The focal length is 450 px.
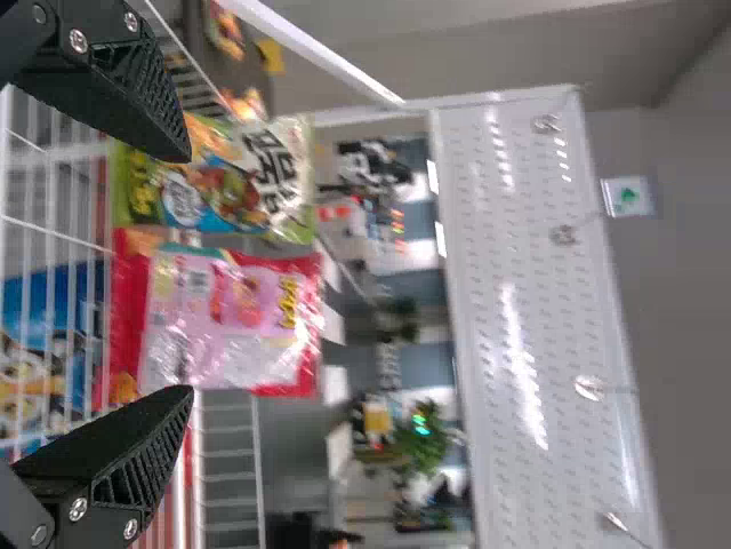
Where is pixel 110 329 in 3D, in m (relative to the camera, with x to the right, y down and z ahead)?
(-0.248, 0.055, 0.426)

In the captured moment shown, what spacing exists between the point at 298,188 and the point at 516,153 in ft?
0.886

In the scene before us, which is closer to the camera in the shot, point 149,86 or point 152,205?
point 149,86

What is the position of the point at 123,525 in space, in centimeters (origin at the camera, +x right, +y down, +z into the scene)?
(-5.8, 6.0, 10.4)

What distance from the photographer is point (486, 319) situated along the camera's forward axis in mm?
525

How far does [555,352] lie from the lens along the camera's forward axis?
512mm

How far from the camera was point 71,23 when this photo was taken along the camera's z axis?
9.2 centimetres

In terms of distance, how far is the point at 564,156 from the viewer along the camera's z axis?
1.796 feet

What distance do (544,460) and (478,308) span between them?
0.183 m

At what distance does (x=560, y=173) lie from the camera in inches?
21.41

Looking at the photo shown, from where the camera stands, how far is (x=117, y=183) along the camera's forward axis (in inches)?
18.21

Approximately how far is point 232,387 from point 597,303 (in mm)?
417

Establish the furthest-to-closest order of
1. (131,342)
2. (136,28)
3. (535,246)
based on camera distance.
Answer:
(535,246) → (131,342) → (136,28)

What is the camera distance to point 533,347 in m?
0.517

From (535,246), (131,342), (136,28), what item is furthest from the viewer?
(535,246)

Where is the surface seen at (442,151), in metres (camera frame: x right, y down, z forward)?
(0.090, -0.150, 0.562)

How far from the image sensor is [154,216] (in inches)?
18.60

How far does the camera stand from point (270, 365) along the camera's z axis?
1.645 ft

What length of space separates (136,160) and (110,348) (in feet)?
0.626

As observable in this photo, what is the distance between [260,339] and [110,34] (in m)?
0.415

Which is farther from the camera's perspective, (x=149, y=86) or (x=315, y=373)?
(x=315, y=373)

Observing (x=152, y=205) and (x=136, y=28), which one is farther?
(x=152, y=205)

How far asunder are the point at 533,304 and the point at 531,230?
8.9 cm
